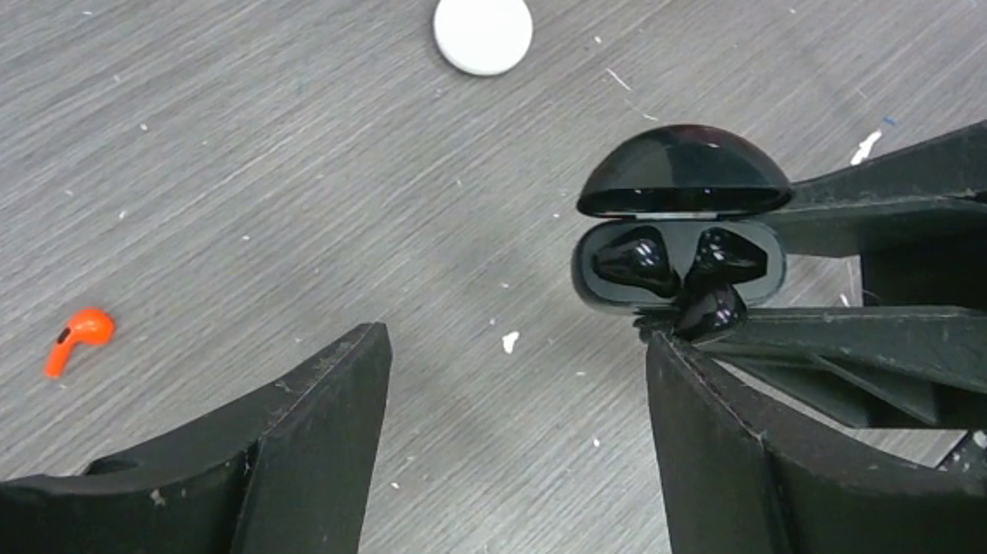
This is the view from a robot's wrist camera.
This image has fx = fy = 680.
1. How far is it from the fingertips to the black earbud at pixel (710,310)? In m, please. No need to be exact. Just the number.
0.04
2. How far forward of the tool tip is the orange earbud at pixel (78,340), along the tool axis? In m, please. No need to be exact. Just the number.
0.07
3. Sideways, where's the open charging case at pixel (677,219) compared to the fingertips? In m, please. No need to be exact.
right: 0.04
4. Distance the end effector must still advance to draw even with the open charging case at pixel (677,219)? In m, please. No need to be exact. Just the number.
0.02
5. side-to-side offset of the orange earbud at pixel (78,340) from fingertips
In m, please. No need to be exact.
left: 0.18
